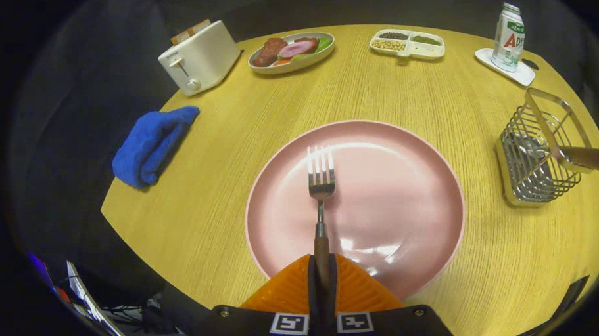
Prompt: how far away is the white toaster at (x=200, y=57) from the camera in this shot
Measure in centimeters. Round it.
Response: 38

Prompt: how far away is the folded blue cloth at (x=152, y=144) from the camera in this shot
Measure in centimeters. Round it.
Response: 32

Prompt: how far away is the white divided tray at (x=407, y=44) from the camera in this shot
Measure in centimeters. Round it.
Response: 34

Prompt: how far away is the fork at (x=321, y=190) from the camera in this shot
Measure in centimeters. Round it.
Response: 20

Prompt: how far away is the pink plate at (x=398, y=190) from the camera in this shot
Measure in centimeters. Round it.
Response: 20

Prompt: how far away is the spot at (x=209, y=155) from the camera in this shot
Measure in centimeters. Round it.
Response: 33

